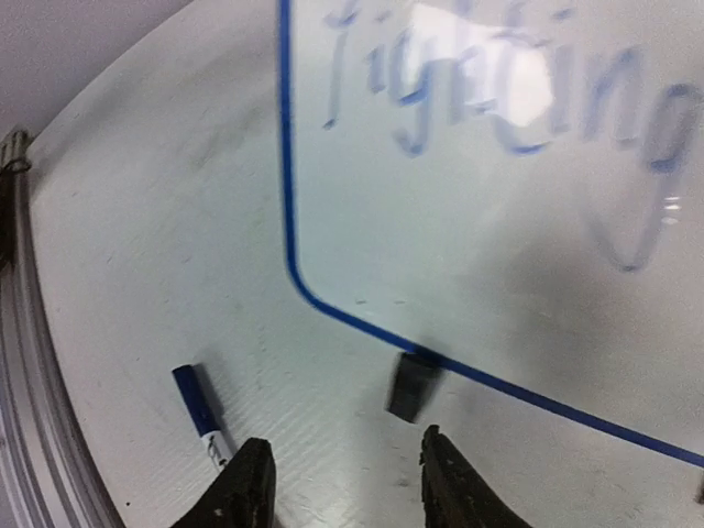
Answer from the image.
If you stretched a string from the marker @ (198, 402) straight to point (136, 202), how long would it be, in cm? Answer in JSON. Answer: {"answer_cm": 17.3}
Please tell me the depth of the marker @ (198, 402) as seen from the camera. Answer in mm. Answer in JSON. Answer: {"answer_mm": 177}
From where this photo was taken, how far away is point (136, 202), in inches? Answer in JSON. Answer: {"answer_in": 10.5}
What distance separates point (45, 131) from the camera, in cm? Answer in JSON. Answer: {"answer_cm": 41.6}
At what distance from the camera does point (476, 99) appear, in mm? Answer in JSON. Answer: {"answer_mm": 84}
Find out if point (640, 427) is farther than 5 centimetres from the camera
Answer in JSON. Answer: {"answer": true}
